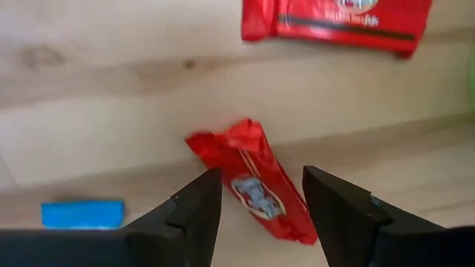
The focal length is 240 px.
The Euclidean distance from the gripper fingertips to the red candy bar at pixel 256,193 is 19 millimetres.
